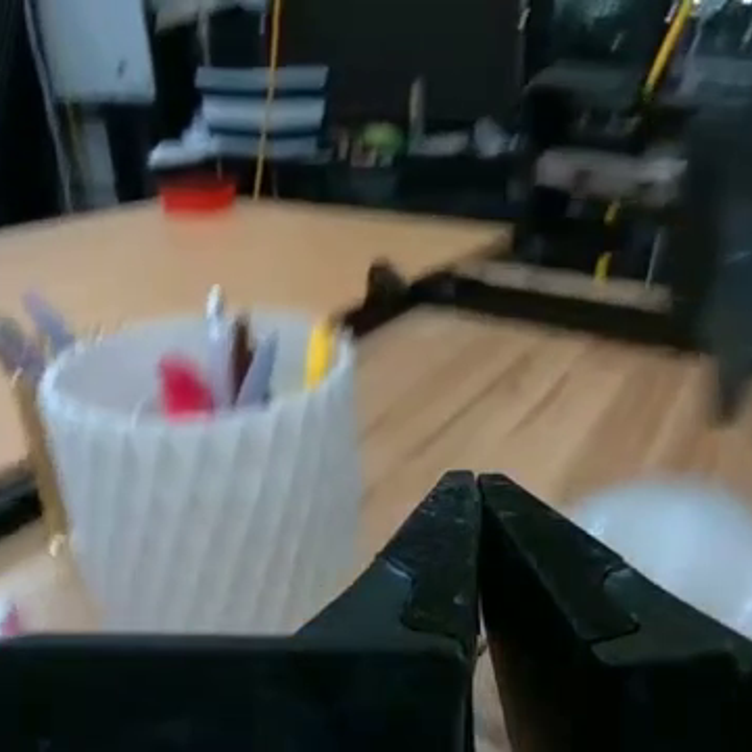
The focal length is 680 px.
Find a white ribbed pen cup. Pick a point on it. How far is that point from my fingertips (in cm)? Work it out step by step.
Where the fingertips would meet: at (455, 501), depth ≈ 11.0 cm
White ribbed pen cup: at (212, 500), depth ≈ 22.7 cm
Forward = object depth - fingertip depth = 22.7 - 11.0 = 11.7 cm
Right of the fingertips ≈ -7.1 cm
Down from the fingertips ≈ 2.0 cm
Straight-line distance = √(forward² + right² + down²) = √(11.7² + (-7.1)² + 2.0²) = 13.8 cm
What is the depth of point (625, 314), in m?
0.632
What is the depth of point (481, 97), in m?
2.474
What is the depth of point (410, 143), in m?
2.379
